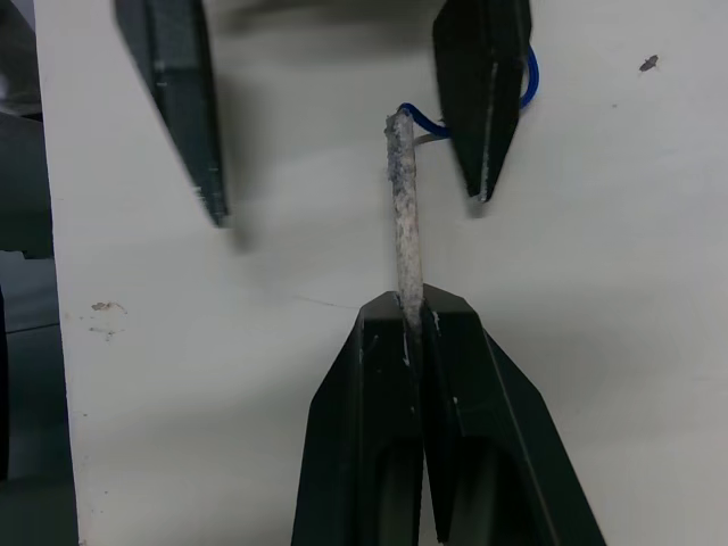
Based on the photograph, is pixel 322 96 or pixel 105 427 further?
pixel 322 96

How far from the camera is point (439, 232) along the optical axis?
10.7 cm

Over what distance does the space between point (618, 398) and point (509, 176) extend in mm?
58

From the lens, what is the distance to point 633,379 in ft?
0.329

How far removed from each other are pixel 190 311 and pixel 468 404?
67mm

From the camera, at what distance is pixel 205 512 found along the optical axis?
89 millimetres

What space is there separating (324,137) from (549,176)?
0.059 meters

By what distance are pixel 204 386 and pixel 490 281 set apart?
0.069 m

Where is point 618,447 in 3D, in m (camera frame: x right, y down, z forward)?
(0.055, 0.039, 0.096)

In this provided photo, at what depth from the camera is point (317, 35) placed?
0.406 ft

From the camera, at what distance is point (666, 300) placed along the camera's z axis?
0.348 feet

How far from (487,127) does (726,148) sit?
7.6 cm

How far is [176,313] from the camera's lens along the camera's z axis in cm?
10.1

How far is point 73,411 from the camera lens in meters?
0.094

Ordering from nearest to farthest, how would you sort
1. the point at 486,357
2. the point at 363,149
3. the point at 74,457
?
the point at 486,357
the point at 74,457
the point at 363,149

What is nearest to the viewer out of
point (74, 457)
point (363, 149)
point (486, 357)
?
point (486, 357)

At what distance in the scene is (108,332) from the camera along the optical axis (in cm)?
9.9

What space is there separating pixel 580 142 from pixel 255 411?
105 millimetres

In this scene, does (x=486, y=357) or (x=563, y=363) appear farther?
(x=563, y=363)

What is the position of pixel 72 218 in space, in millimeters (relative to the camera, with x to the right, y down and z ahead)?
(-70, -12, 106)

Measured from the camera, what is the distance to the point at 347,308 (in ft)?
0.333

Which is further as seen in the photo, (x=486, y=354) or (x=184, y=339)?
(x=184, y=339)

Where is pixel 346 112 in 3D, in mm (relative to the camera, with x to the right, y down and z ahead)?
(-5, -41, 117)
